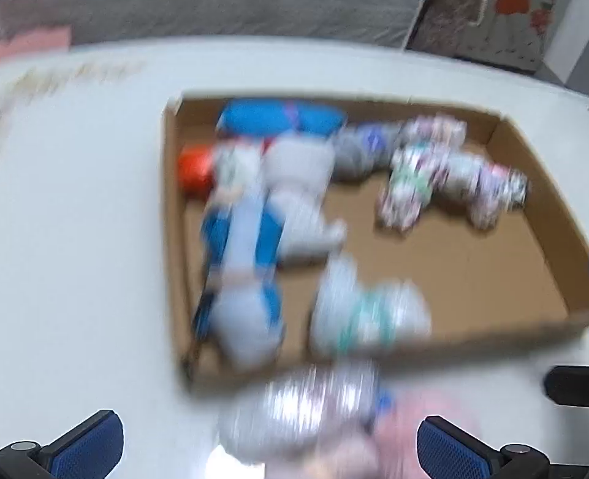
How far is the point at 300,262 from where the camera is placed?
0.961 ft

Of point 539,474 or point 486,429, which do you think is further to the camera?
point 486,429

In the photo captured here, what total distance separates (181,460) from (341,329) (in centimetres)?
11.5

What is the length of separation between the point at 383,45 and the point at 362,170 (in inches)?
38.02

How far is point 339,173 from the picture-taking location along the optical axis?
34.6 centimetres

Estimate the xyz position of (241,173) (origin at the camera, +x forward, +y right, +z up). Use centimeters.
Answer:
(27.6, -3.2, 4.0)

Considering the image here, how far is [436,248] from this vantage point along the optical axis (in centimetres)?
33.8

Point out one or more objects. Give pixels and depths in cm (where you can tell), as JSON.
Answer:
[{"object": "teal band", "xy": [370, 313]}, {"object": "shallow brown tray", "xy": [520, 292], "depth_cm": 32.7}, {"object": "white table", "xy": [30, 292], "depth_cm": 27.8}, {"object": "solid blue roll", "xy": [275, 120], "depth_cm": 33.6}]

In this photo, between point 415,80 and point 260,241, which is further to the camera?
point 415,80

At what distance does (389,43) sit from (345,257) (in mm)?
1027

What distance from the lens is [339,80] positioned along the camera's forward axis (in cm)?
47.2

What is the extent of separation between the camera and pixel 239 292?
23.6 centimetres

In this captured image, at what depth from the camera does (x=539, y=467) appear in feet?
0.25

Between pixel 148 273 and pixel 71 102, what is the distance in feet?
0.75

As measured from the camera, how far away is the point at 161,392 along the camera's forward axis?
24.8 cm

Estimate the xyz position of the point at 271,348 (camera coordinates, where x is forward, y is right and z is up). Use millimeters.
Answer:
(231, -12, -56)

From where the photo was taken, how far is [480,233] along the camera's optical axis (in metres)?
0.35

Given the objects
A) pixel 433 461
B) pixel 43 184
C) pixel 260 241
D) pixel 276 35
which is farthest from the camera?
pixel 276 35
